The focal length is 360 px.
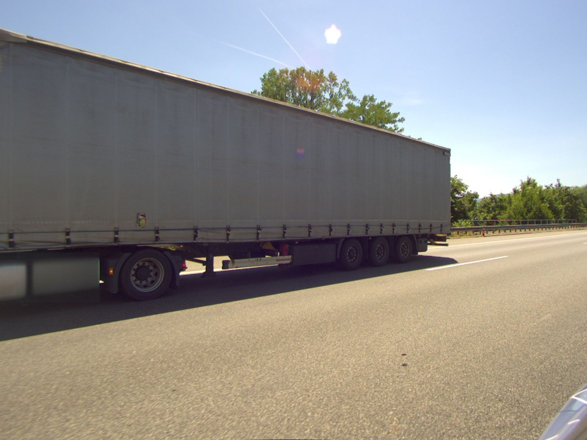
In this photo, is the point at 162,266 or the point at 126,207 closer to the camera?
the point at 126,207

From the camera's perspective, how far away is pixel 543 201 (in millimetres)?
48792

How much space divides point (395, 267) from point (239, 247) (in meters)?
4.58

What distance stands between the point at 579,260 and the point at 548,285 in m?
6.14

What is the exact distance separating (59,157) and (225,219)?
9.93ft

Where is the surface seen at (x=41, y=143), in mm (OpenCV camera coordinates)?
(-3782, -1102, 5430)

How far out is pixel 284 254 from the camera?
8.60 m

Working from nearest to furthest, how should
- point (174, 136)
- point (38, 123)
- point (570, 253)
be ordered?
point (38, 123) < point (174, 136) < point (570, 253)

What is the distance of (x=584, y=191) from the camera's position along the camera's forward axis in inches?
2668

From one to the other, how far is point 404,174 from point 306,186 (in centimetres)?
432

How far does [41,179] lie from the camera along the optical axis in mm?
5441

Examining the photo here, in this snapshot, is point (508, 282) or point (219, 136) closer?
point (219, 136)

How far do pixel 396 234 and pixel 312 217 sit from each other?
3.90m

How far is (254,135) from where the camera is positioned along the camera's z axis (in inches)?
314

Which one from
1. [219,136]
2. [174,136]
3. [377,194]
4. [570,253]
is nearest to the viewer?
[174,136]

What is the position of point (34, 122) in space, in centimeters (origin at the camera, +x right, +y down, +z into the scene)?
(-389, -141, 542)

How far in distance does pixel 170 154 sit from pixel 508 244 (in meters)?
18.5

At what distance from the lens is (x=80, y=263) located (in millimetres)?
5872

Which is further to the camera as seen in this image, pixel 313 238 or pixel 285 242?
pixel 313 238

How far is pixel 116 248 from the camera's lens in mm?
6898

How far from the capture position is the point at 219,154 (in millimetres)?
7387

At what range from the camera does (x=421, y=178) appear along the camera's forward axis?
12398 millimetres

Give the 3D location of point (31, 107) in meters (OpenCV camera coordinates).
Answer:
(-3.92, -1.62, 5.40)
